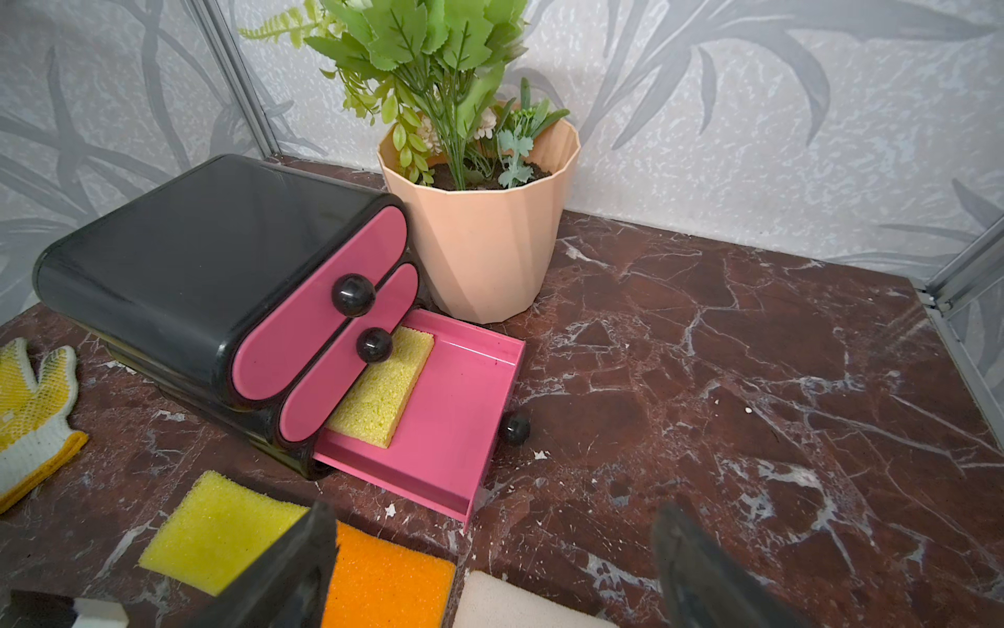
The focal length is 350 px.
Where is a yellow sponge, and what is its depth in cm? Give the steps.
Position in the image: (380, 389)
Opposite edges: (356, 438), (406, 327)
Size in pixels = √((406 - 356)² + (438 - 327)²) = 122 px
True size ≈ 11.8 cm
Depth = focal length × true size / size in pixels = 350 × 11.8 / 122 = 33.9 cm
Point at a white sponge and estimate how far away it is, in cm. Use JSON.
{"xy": [515, 603], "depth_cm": 24.6}
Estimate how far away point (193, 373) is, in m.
0.205
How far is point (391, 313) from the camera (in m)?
0.339
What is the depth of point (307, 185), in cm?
29.8
